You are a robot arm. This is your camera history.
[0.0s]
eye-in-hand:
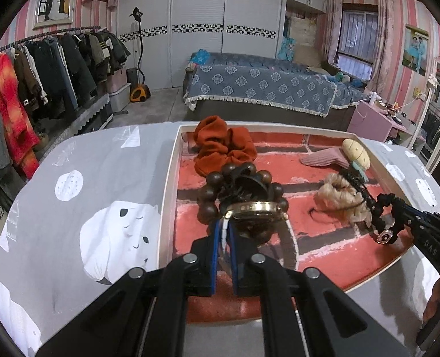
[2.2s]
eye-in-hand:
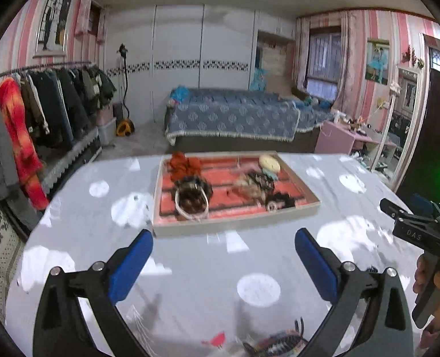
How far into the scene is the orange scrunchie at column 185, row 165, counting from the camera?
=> about 430 millimetres
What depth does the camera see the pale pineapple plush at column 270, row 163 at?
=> about 445 millimetres
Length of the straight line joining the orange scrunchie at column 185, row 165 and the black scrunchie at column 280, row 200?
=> about 239 millimetres
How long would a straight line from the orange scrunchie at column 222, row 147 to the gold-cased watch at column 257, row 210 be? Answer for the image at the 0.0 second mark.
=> about 109 millimetres
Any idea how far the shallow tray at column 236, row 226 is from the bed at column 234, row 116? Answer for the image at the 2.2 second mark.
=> about 1436 millimetres
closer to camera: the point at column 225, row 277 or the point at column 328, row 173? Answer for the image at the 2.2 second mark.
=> the point at column 225, row 277
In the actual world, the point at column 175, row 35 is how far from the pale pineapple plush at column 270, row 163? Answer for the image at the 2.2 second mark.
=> about 3479 millimetres
